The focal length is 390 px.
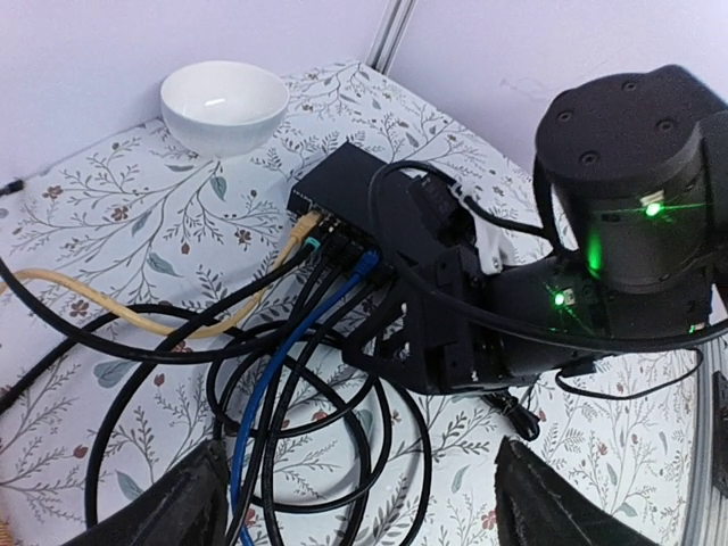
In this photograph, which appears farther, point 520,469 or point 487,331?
point 487,331

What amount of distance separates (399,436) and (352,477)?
44 millimetres

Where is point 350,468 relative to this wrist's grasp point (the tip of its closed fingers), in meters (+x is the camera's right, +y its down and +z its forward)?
(-0.006, 0.072, 0.124)

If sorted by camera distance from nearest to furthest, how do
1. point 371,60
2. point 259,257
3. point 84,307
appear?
point 84,307
point 259,257
point 371,60

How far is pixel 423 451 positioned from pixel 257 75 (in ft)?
1.180

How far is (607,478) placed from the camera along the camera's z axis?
0.850 feet

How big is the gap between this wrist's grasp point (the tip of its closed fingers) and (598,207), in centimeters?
9.6

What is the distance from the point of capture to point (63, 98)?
243mm

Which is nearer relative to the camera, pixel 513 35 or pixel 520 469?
pixel 520 469

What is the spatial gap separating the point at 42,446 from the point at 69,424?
2.4 cm

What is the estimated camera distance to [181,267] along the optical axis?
0.264 m

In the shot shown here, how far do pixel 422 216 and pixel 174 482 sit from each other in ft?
0.654

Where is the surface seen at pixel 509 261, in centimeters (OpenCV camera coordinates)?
(8.4, -0.4, 20.8)

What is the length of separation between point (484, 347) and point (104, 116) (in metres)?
0.373

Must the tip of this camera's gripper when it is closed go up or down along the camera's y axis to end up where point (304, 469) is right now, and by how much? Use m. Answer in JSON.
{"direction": "down", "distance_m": 0.069}

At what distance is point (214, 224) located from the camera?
0.972 feet

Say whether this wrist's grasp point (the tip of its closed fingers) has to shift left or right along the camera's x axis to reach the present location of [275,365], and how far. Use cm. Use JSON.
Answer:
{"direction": "left", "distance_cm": 5.0}

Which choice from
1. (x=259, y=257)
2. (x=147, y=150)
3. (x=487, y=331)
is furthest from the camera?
(x=147, y=150)

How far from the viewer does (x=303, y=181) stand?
12.60 inches

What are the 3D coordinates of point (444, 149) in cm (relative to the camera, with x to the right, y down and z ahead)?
(10.8, -15.2, 47.7)

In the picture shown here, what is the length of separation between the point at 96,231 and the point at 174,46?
196 millimetres

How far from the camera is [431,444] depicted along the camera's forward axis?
242 millimetres

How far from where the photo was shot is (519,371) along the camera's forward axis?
17.4 cm

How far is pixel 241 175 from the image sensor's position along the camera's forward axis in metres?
0.338

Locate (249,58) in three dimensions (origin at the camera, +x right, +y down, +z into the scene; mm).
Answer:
(-132, -249, 403)

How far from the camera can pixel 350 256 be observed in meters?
0.300

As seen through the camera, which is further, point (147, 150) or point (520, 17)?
point (520, 17)
